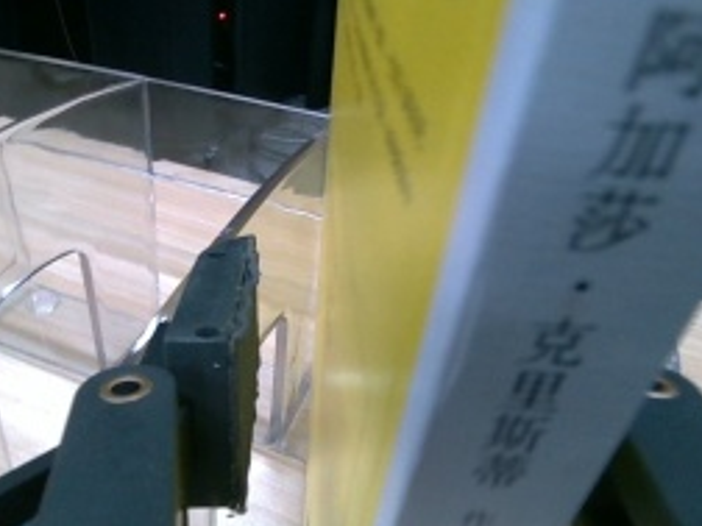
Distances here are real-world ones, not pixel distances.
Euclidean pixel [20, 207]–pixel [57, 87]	7.1 centimetres
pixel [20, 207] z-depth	17.7 centimetres
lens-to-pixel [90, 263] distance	21.9 centimetres
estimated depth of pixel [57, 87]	22.4 centimetres
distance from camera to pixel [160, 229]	26.3 centimetres
